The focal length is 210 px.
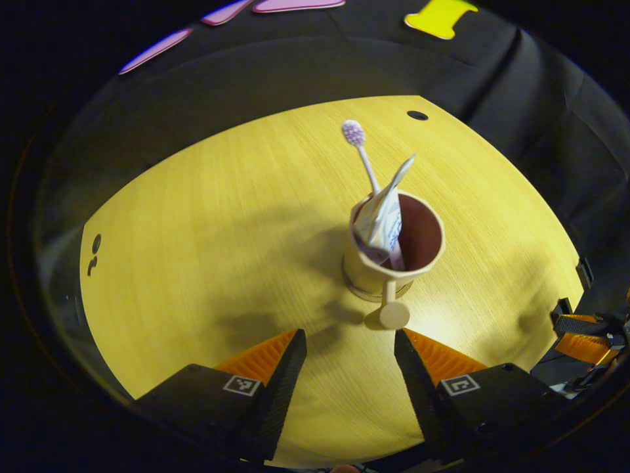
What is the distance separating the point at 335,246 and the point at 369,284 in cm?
8.5

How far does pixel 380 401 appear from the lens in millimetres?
160

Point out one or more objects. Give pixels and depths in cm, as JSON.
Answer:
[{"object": "tabletop", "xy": [207, 217], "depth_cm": 28.4}, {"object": "handled cup", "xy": [369, 272], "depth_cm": 14.7}]

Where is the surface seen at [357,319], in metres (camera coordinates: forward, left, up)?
(0.211, -0.044, -0.104)

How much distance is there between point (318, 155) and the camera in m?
0.322

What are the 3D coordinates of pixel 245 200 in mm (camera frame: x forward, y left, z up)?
(291, 102, 59)

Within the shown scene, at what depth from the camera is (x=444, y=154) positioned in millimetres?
315

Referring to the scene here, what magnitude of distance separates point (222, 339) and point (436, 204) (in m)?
0.356

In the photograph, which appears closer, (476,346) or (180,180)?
(476,346)

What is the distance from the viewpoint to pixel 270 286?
23.5 cm

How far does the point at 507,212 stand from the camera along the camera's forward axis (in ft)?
0.832

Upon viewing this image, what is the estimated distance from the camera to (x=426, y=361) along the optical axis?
0.083 meters

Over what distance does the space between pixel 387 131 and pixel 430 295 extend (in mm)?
345

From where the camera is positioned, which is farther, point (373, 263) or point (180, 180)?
point (180, 180)

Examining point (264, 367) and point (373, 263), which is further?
point (373, 263)

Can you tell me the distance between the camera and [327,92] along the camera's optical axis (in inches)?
14.29

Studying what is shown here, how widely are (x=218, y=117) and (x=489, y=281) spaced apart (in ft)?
1.872

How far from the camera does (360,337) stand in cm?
20.1
